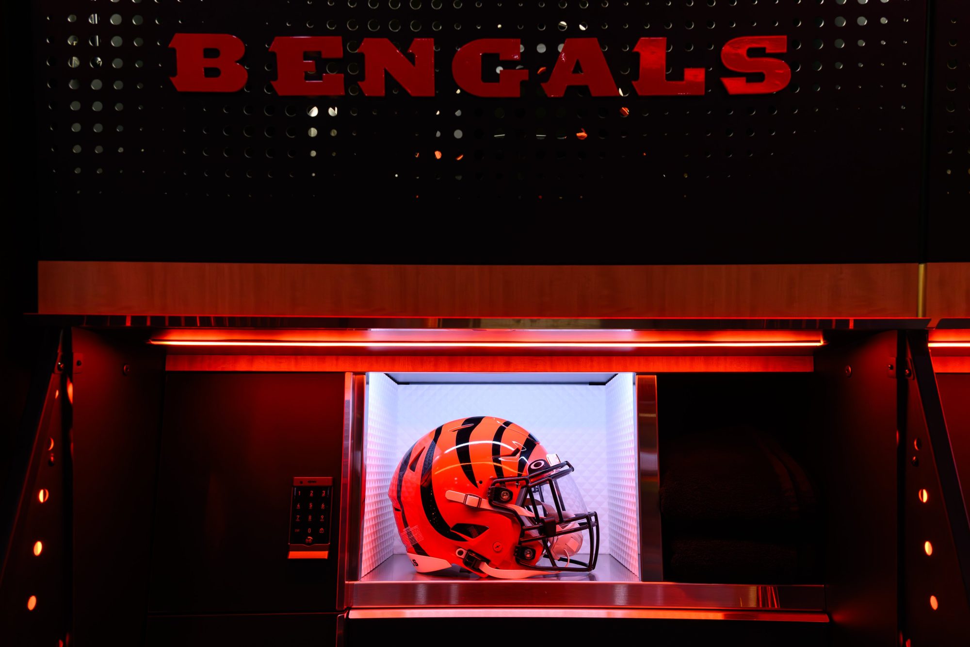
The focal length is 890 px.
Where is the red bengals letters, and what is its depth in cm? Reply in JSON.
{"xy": [469, 68], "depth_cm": 118.0}
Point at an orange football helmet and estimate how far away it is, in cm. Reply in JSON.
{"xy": [491, 503], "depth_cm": 133.9}
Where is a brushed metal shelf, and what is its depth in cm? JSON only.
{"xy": [571, 589], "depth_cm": 130.2}
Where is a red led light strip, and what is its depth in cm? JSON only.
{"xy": [474, 345], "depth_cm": 131.0}
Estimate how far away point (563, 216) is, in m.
1.178
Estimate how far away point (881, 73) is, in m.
1.171
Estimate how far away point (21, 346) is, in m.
1.156
